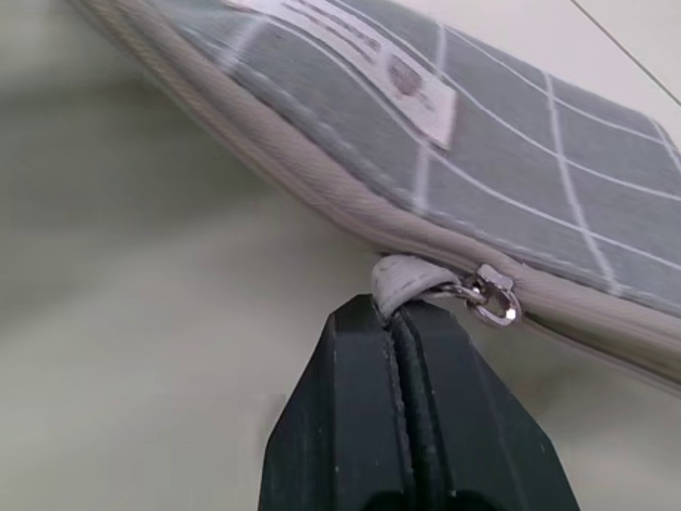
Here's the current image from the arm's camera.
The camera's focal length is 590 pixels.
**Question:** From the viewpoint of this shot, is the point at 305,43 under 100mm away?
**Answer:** No

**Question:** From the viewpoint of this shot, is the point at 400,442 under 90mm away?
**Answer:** Yes

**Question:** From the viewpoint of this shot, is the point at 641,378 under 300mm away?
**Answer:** Yes

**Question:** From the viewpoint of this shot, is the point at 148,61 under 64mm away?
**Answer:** No

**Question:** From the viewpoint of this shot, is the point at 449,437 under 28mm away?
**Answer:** No

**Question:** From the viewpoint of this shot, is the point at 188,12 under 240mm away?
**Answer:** Yes

